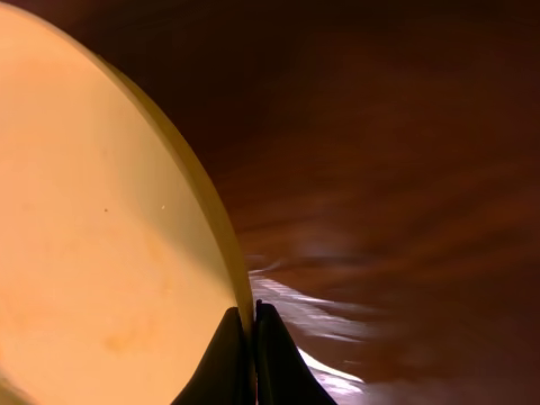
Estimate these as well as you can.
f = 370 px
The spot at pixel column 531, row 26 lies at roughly 19.3 centimeters from the camera.
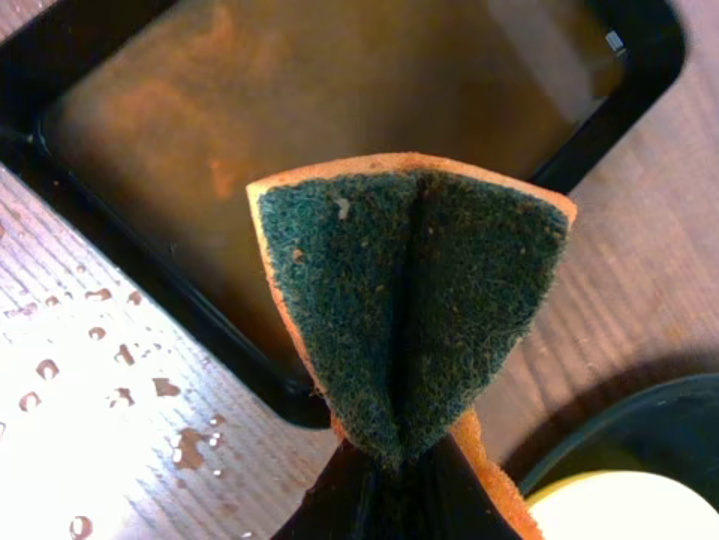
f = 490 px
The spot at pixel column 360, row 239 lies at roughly 7.5 centimeters from the camera.
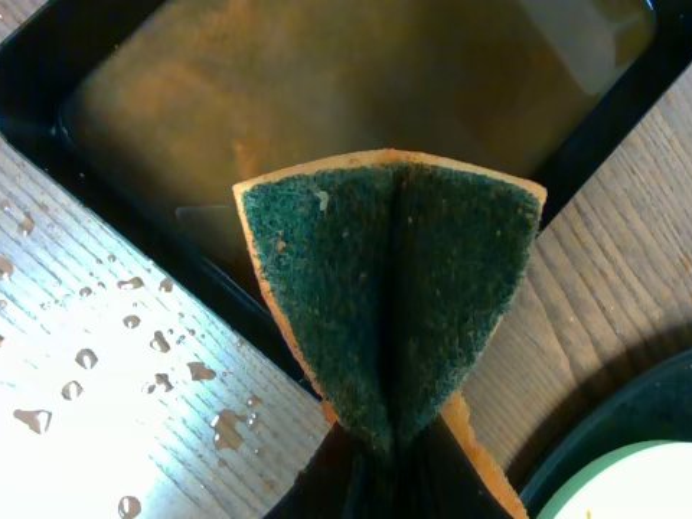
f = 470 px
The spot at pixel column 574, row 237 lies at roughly 24.8 centimeters from the camera.
